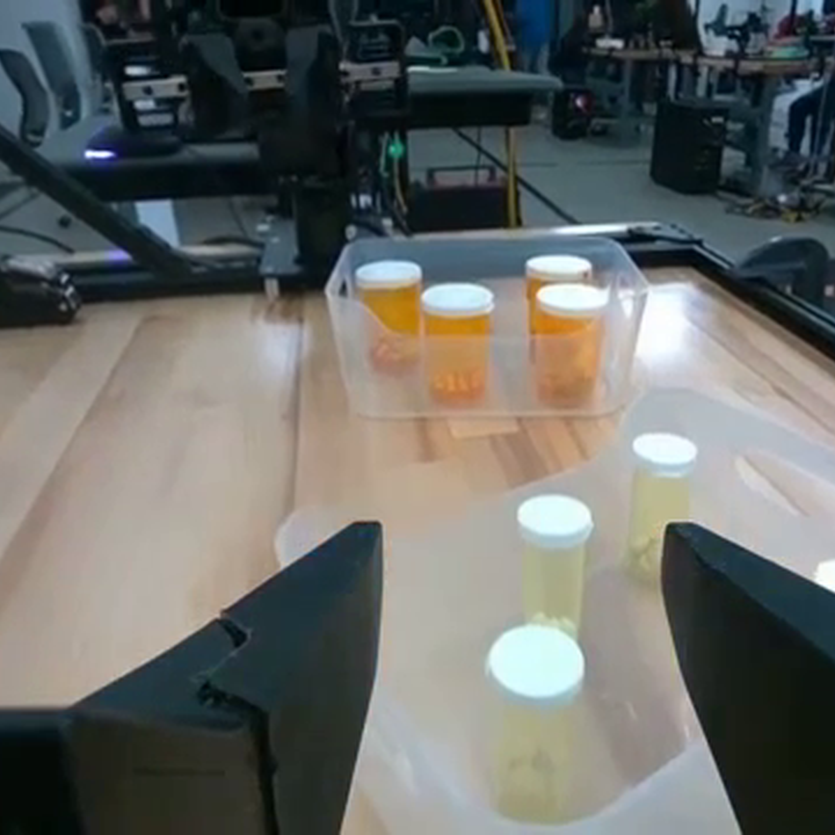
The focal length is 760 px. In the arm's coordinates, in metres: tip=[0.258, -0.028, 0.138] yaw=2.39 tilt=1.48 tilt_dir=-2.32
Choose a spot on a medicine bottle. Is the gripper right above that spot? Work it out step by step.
Medicine bottle: at (555, 523)
Spot straight below the gripper: below the picture
Gap right in the picture ≈ 0.023 m
Gap up in the picture ≈ 0.138 m
Picture right, in the arm's axes = (cos(yaw), sin(yaw)) = (cos(2.39), sin(2.39)) = (-0.731, 0.683)
Picture up, in the arm's axes = (-sin(yaw), cos(yaw)) = (-0.683, -0.731)
Move = gap right * picture right + gap up * picture up = 0.023 * (-0.731, 0.683) + 0.138 * (-0.683, -0.731) = (-0.111, -0.085) m
New position = tip + move = (0.258, -0.028) + (-0.111, -0.085) = (0.147, -0.113) m
Length of the move = sqrt((-0.111)^2 + (-0.085)^2) = 0.140 m
Lined up (within 0.02 m)? 0.140 >= 0.02, so no
